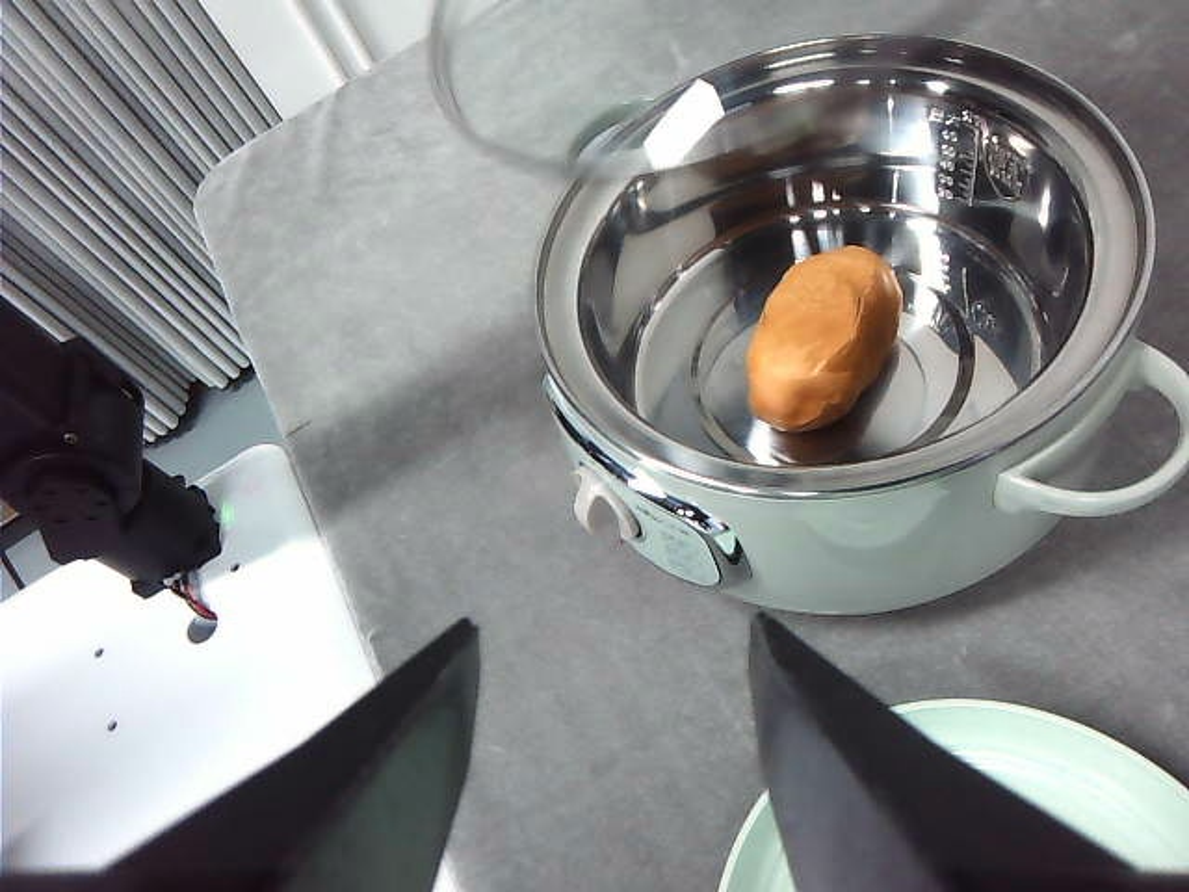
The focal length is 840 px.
(1) real length of the potato at 827,326?
Solution: Best guess, 8.8 cm.
(2) Depth reading at the potato at 827,326?
Solution: Depth: 35.7 cm.
(3) What's the minimum gripper opening that fits around the potato at 827,326?
Solution: I'd put it at 5.9 cm.
(4) How far is the green plate at 1074,772 from where the picture was taken?
Solution: 32.7 cm.
